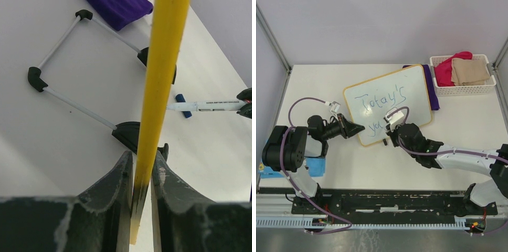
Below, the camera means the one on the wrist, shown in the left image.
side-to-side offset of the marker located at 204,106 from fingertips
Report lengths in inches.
2.4 inches to the right.
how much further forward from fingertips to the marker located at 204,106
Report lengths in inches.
2.8 inches.
